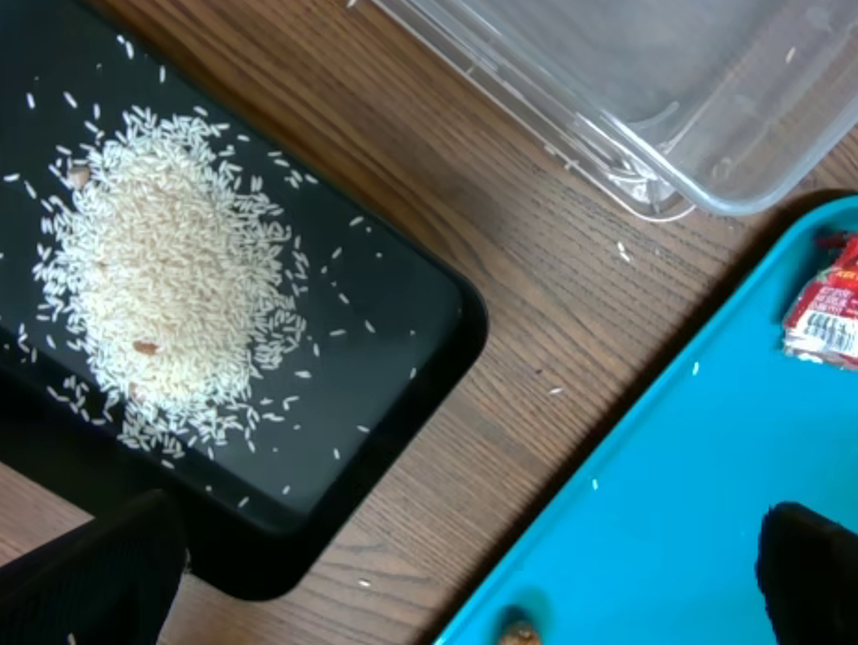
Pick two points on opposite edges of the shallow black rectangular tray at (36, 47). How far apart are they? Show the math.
Real size ≈ 19.2 cm
Opposite edges: (14, 467), (255, 132)
Size in the image = √((255 - 14)² + (467 - 132)²) = 413 px
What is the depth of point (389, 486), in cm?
31.5
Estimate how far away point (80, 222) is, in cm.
27.3
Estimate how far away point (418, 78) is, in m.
0.269
